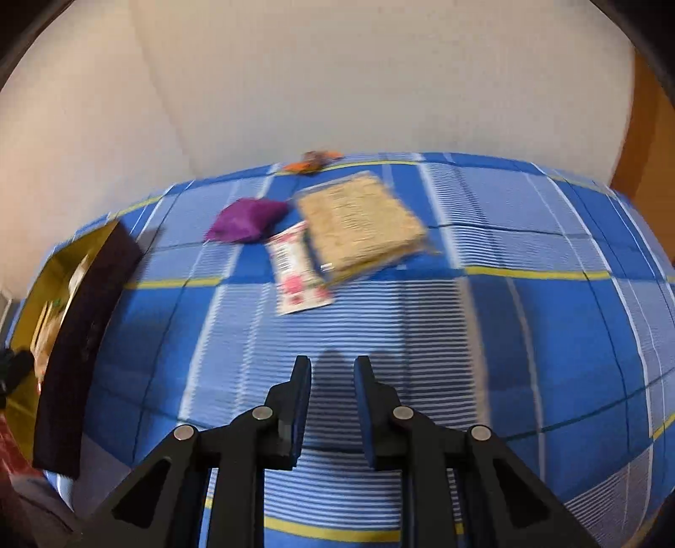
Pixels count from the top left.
camera to the spot at (373,484) distance pls
(in cm) No need to be exact. Answer in a sentence.
The estimated depth of the spot at (373,484) from the camera is 10 cm.
Given the spot at (422,127) and the spot at (298,498), return the one farther from the camera. Answer in a sentence.
Between the spot at (422,127) and the spot at (298,498), the greater distance from the camera belongs to the spot at (422,127).
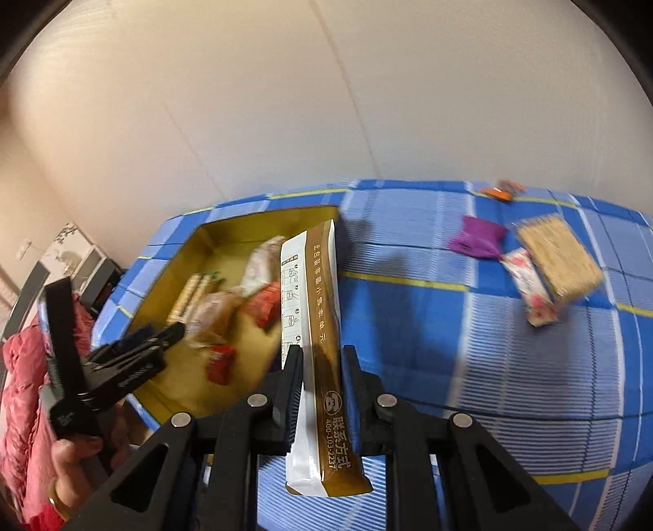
camera to the spot at (305,131) distance pls
(in cm) No need to be exact. Answer in a sentence.
The estimated depth of the spot at (305,131) from the camera is 36 cm.
Given the spot at (184,213) and the spot at (471,99), return the one farther from the camera. Answer in a sentence.
Between the spot at (184,213) and the spot at (471,99), the greater distance from the camera belongs to the spot at (184,213).
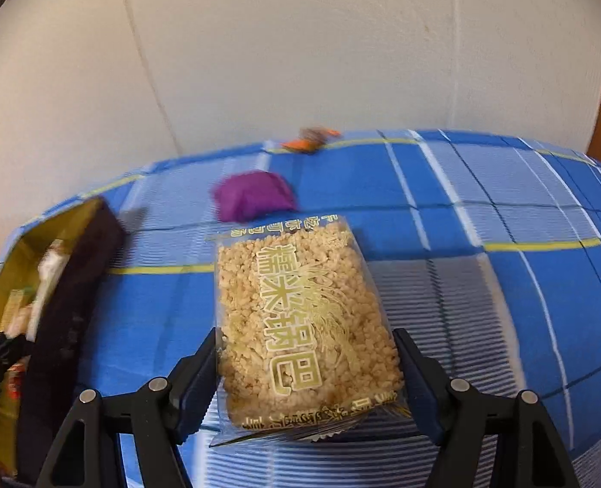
camera to the spot at (398,156) distance pls
(in cm) No need to be exact. Answer in a sentence.
The estimated depth of the spot at (398,156) from the camera is 23 cm.
Given the spot at (361,53) and the spot at (124,316), return the one farther from the camera. Answer in a sentence.
Between the spot at (361,53) and the spot at (124,316), the greater distance from the camera belongs to the spot at (361,53).
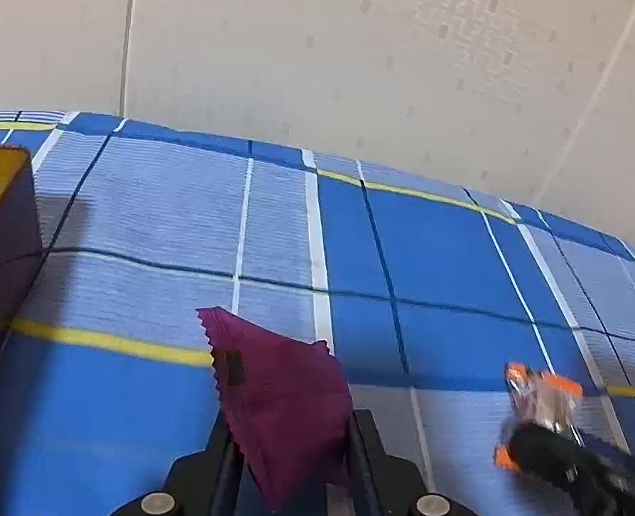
camera to the spot at (82,195) distance pls
(in cm) No need to be exact. Answer in a sentence.
The estimated depth of the spot at (82,195) from the camera is 21 cm.
Given the spot at (292,416) and the spot at (285,166), return the one farther from the camera. Answer in a sentence.
Between the spot at (292,416) and the spot at (285,166), the greater distance from the camera belongs to the spot at (285,166).
